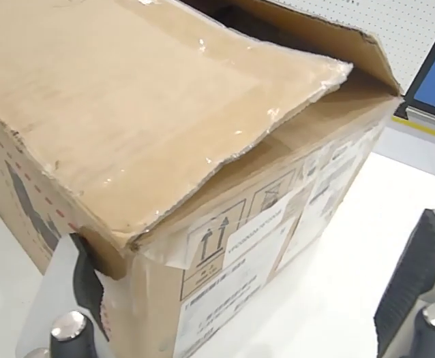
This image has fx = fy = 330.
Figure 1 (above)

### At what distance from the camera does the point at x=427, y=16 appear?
Roughly 187.6 cm

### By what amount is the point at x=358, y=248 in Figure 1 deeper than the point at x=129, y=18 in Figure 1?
Roughly 15.0 cm

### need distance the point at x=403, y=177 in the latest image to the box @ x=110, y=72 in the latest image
Roughly 41.7 cm

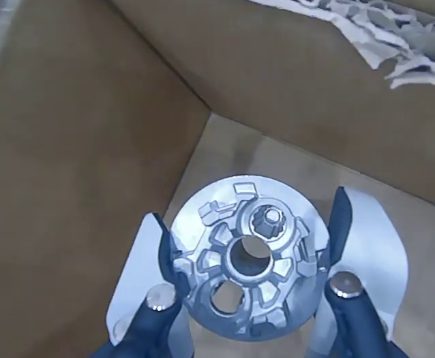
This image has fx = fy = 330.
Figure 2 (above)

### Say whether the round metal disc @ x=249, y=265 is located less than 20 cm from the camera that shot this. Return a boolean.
True

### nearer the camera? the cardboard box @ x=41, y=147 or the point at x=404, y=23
The point at x=404, y=23

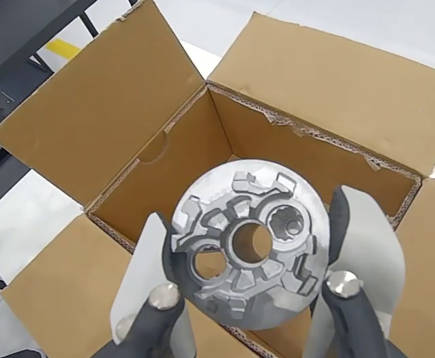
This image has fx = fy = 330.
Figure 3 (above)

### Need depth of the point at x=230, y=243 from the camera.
Roughly 10.8 cm

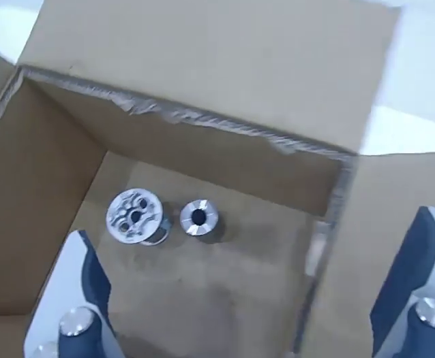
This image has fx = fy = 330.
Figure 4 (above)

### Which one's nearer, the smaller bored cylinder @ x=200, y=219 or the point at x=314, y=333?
The point at x=314, y=333

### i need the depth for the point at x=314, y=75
Roughly 24.7 cm

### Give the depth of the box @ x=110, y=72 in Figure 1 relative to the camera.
Roughly 15.3 cm

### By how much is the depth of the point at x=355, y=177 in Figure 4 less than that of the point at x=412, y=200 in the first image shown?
17.5 cm

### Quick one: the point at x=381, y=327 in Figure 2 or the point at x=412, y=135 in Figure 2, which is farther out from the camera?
The point at x=412, y=135 in Figure 2

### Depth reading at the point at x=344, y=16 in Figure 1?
Roughly 206.0 cm

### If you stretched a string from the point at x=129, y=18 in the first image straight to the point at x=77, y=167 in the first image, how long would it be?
Roughly 9.8 cm

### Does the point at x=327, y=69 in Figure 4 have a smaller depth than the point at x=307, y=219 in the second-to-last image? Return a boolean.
False

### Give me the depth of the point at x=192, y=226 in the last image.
Roughly 34.0 cm

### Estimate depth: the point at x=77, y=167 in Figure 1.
Roughly 12.1 cm

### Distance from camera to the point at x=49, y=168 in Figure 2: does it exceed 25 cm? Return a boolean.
False

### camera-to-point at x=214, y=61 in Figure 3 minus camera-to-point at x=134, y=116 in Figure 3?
Roughly 31.6 cm

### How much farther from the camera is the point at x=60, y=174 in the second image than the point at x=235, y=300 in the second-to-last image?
5.4 cm

